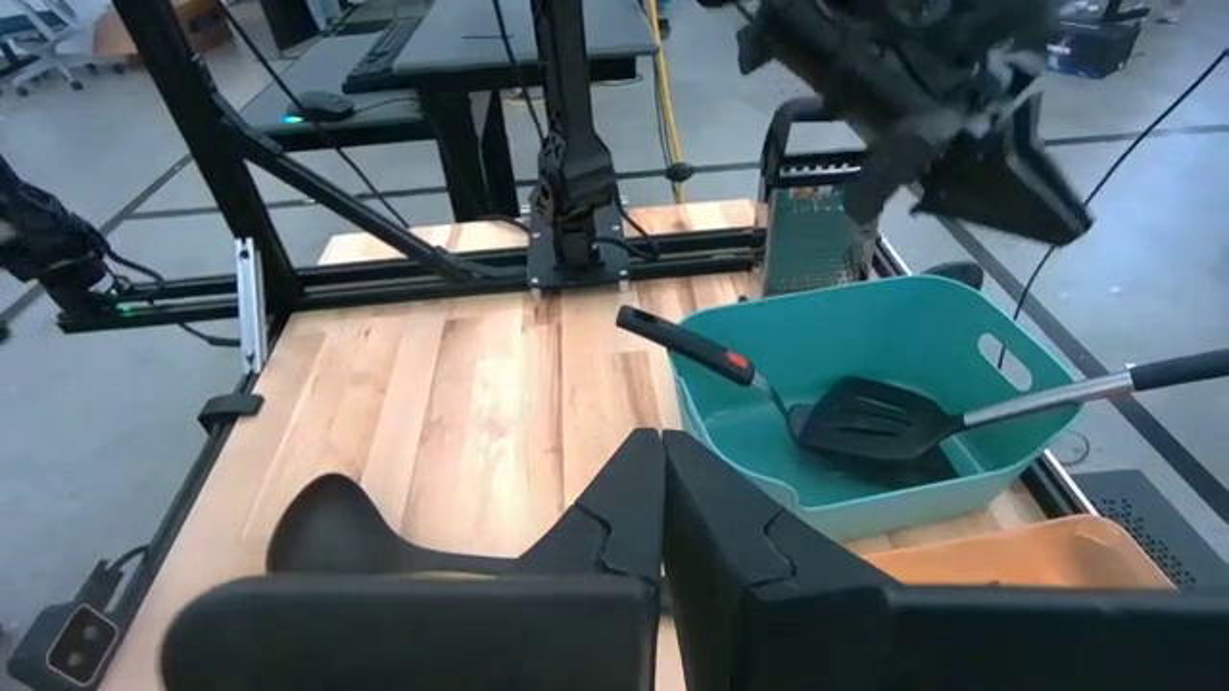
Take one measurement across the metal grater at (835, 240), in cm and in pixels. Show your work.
Real span ≈ 11.5 cm
Endpoints: (767, 240), (876, 240)
Apparent span = 876 - 767 = 109 px
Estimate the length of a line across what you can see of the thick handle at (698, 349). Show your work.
Real span ≈ 11.8 cm
Endpoints: (619, 311), (754, 376)
Apparent span = √((754 - 619)² + (376 - 311)²) = 150 px
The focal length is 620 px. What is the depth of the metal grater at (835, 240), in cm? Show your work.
Distance = focal length × real span / apparent span = 620 × 11.5 / 109 = 65.4 cm
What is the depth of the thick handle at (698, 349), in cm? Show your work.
Distance = focal length × real span / apparent span = 620 × 11.8 / 150 = 48.8 cm
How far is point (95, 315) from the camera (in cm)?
75.7
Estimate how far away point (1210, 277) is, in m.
2.097
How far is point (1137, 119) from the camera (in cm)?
307.4
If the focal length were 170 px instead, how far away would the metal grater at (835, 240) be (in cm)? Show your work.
Distance = focal length × real span / apparent span = 170 × 11.5 / 109 = 17.9 cm
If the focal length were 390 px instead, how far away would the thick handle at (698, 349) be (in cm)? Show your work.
Distance = focal length × real span / apparent span = 390 × 11.8 / 150 = 30.7 cm
